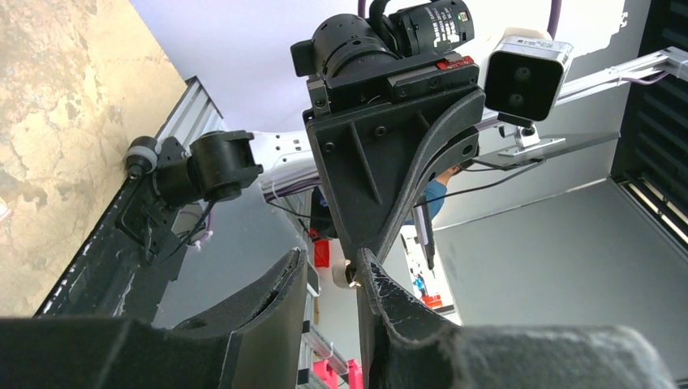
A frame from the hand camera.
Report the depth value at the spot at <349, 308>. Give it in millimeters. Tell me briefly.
Close to 3039 mm.

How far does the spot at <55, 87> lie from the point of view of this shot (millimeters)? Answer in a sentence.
It's about 389 mm away.

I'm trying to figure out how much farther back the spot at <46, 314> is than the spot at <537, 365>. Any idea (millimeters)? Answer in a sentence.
Depth difference is 278 mm.

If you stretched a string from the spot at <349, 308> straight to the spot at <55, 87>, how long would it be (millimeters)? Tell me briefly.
About 2884 mm.

